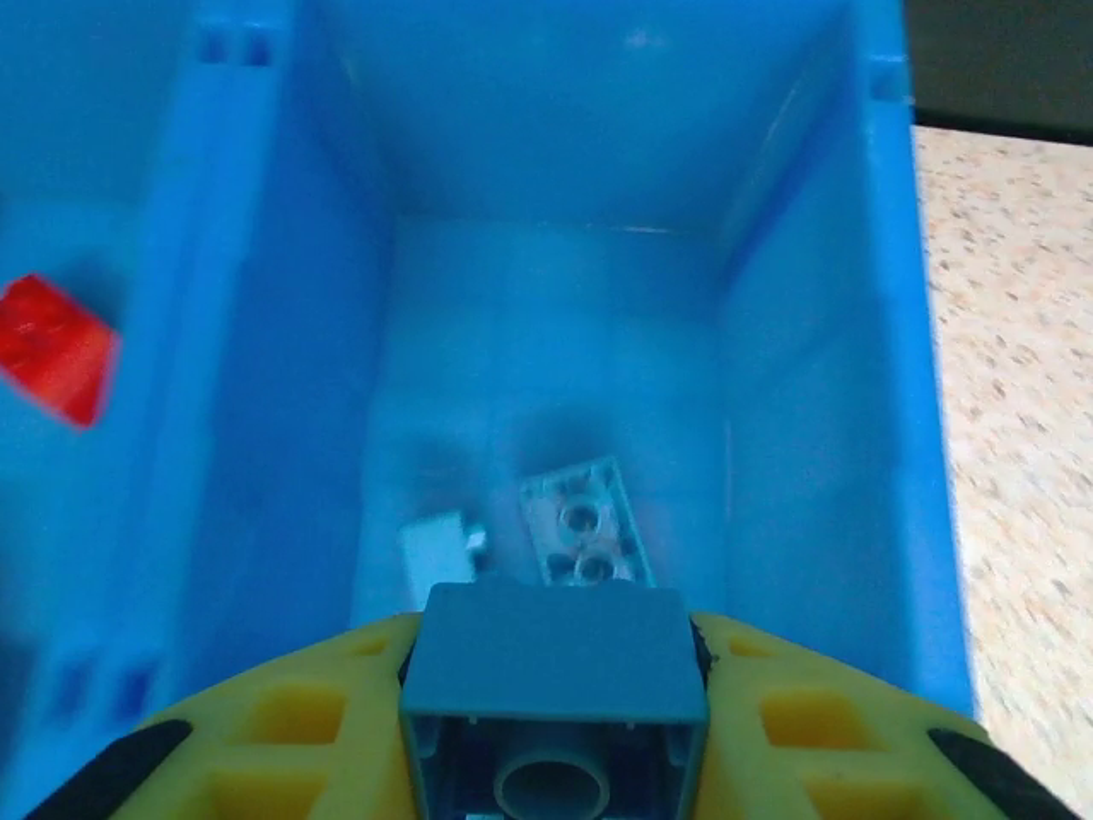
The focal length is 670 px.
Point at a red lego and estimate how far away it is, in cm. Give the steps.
Position in the image: (58, 351)
Opposite edges: (24, 392), (83, 308)
Size in the image = sqrt((83 - 24)^2 + (392 - 308)^2) = 103 px
True size ≈ 3.3 cm
Distance from the camera = focal length * true size / size in the image = 670 * 3.3 / 103 = 21.5 cm
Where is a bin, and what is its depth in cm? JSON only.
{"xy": [496, 243], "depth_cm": 25.3}
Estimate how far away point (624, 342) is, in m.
0.25
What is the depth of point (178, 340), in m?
0.13
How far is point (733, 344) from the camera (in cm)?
23.2
